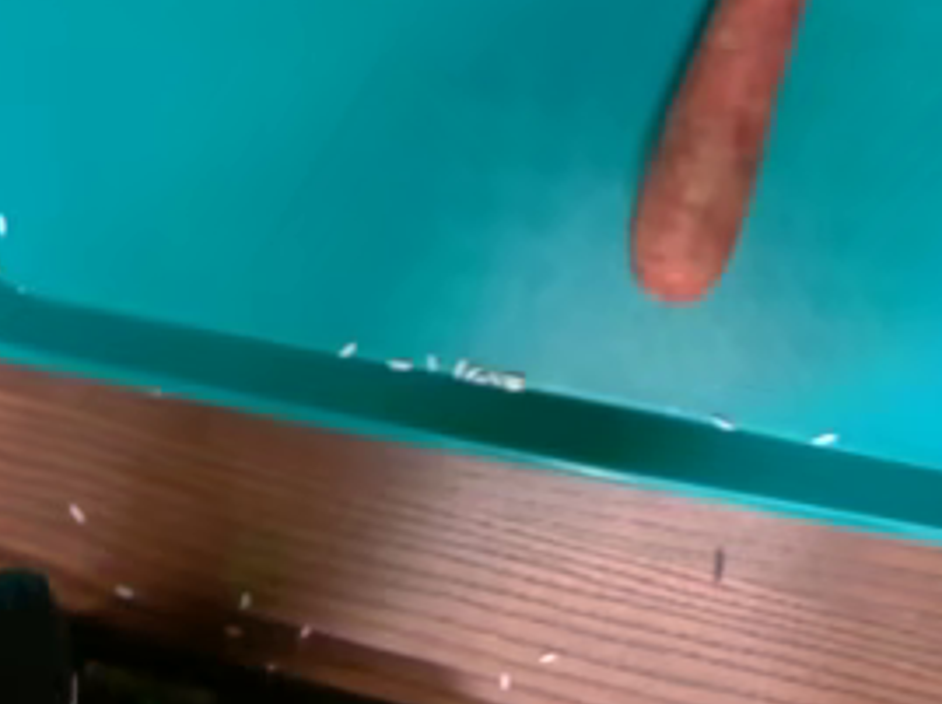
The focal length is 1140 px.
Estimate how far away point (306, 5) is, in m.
0.301
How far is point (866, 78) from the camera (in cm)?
28.7
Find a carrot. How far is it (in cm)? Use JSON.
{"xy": [698, 183], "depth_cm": 27.4}
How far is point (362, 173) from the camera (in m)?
0.315
